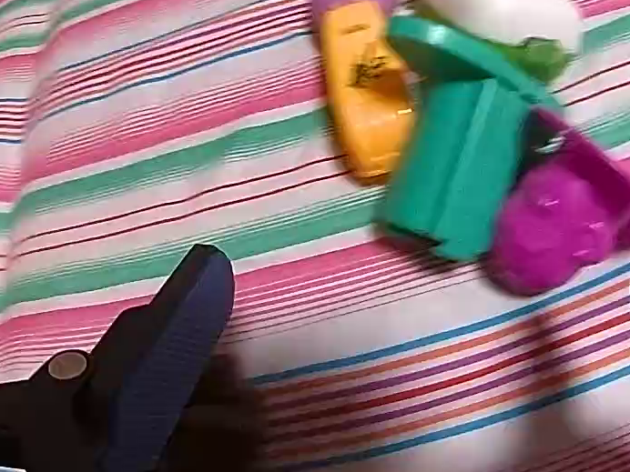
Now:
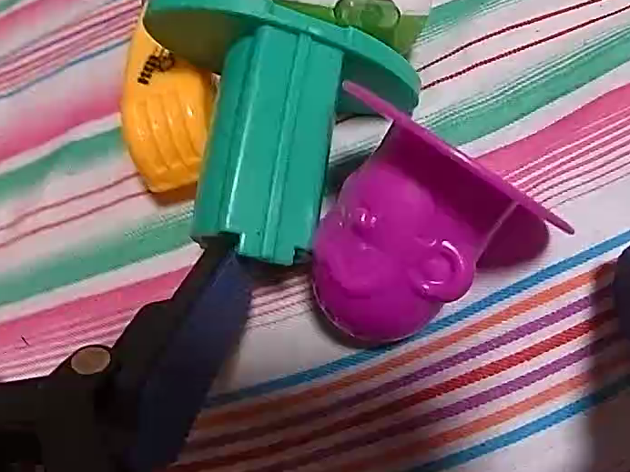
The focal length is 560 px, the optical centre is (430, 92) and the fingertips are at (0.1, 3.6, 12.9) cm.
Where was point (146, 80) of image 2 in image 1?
[356, 84]
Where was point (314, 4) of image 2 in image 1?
[504, 43]
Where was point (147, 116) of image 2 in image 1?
[363, 115]
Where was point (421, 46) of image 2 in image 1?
[563, 74]
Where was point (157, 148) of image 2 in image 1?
[374, 141]
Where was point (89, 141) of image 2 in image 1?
[268, 127]
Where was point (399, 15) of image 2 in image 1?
[562, 53]
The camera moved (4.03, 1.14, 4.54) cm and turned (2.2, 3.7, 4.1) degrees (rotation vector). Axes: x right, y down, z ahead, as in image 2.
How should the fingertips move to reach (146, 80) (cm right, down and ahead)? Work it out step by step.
In image 1: (356, 84)
Lens distortion: too large to triangulate
Depth by eye ~ 14.6 cm
Right of the camera ~ -8.2 cm
Down from the camera ~ -0.3 cm
From the fingertips = (right, down, depth) - fingertips = (-8.2, -0.3, 14.6) - (0.1, 3.6, 12.9) = (-8.3, -3.9, 1.7) cm
Would closing now pinch that exact spot? no
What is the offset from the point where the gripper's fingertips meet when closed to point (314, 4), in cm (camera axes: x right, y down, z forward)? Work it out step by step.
In image 1: (504, 43)
Lens distortion: small
Without the rotation = (504, 43) rotated by (-2.2, -3.7, -4.1) degrees = (464, 61)
Parallax in x = 464 - 314 = 150 px
Pixels from centre = 464 - 430 = 34 px
Depth = (focal length * move right - pixels from centre * move ahead) / parallax = (560 * 4.03 - 34 * 4.54) / 150 = (2256.8 - 154.36) / 150 = 2102.44 / 150 = 14.0 cm
Right of the camera = (x - centre x) * depth / focal length = (314 - 430) * 14.0 / 560 = -2.9 cm
Down from the camera = (y - centre y) * depth / focal length = (4 - 92) * 14.0 / 560 = -2.2 cm
From the fingertips = (right, down, depth) - fingertips = (-2.9, -2.2, 14.0) - (0.1, 3.6, 12.9) = (-3.0, -5.8, 1.1) cm
Would closing now pinch that exact spot? no
